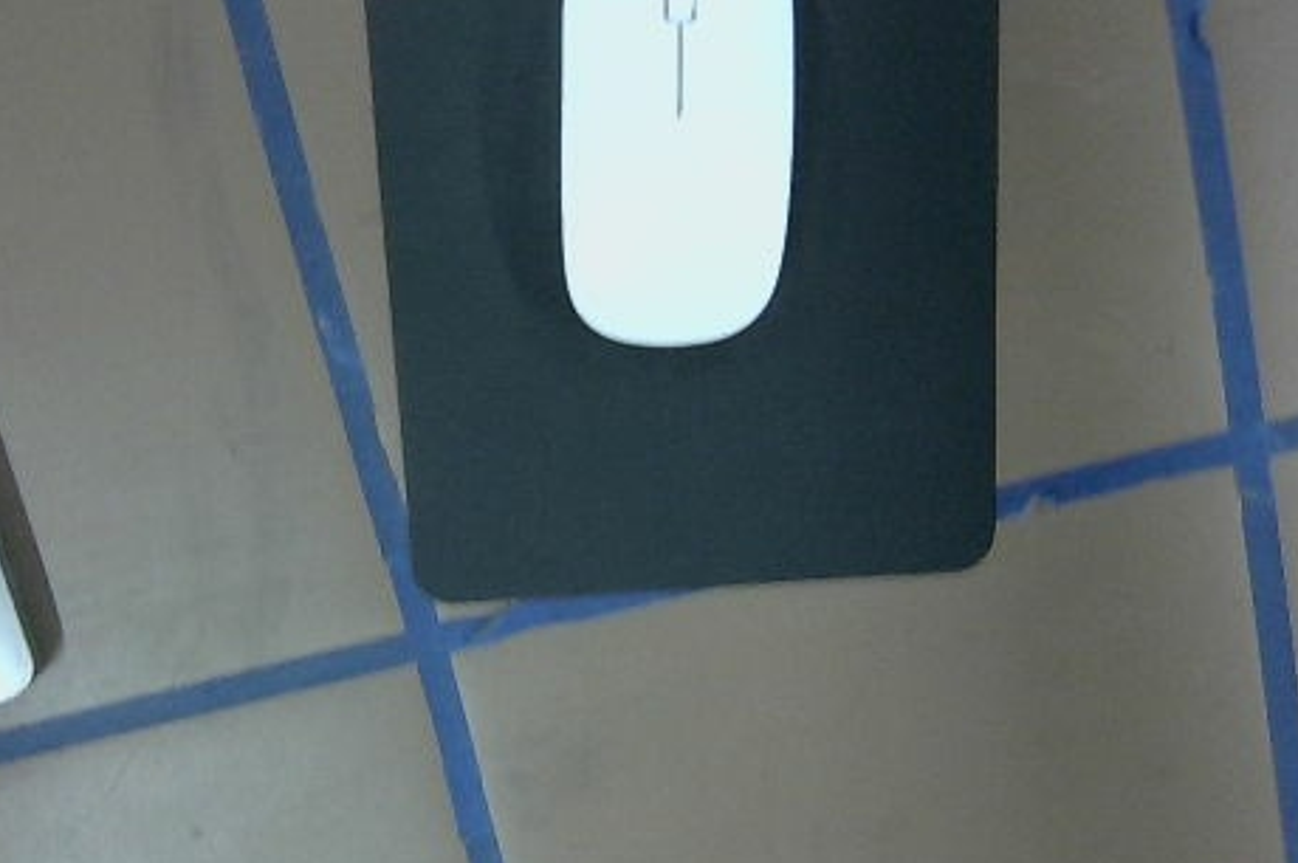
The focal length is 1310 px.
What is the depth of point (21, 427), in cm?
36.5
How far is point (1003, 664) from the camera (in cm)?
38.3
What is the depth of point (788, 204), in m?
0.354
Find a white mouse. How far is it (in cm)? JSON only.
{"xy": [675, 1], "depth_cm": 32.5}
